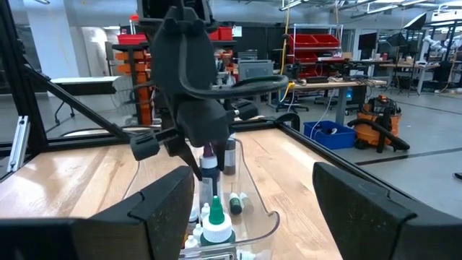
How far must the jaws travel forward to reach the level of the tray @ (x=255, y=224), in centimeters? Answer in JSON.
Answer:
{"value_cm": 18.8}
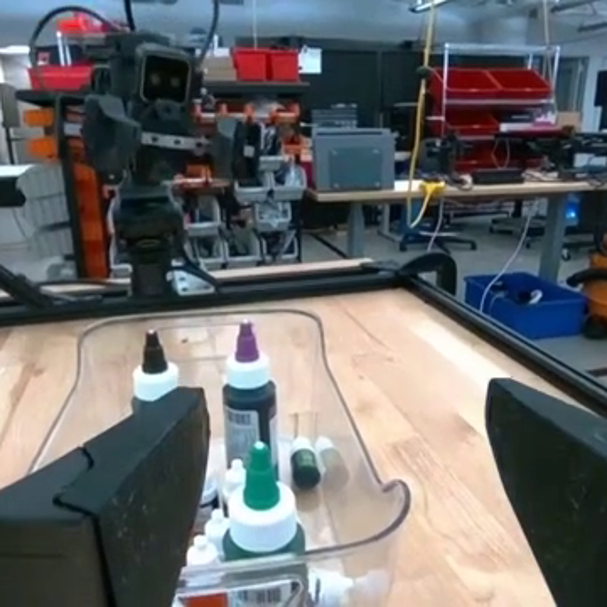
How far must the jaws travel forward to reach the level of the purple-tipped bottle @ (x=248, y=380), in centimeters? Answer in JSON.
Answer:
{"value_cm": 15.5}
